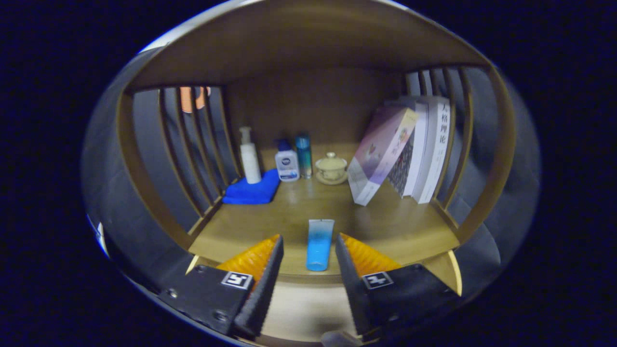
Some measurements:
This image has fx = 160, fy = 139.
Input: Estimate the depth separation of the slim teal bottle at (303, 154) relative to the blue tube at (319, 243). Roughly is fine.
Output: 211 mm.
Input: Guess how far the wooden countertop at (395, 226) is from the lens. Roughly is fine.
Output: 246 mm.
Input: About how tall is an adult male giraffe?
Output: About 5 to 5.5 metres
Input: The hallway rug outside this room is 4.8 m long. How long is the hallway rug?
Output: The hallway rug is 4.8 m long.
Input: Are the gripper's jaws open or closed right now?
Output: They are open.
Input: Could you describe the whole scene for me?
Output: A fisheye view looks into a wooden shelf with slatted sides, where a white pump bottle, a blue cloth, a couple of smaller bottles, a cream lidded cup and some leaning books are arranged. A blue tube is near the front edge. Two black gripper jaws with orange pads and printed markers reach in from the bottom.
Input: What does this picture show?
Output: It shows a gripper reaching toward a wooden shelf that holds toiletries, a lidded cup and several books.
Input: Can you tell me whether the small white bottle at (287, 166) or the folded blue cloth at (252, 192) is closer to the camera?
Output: The folded blue cloth.
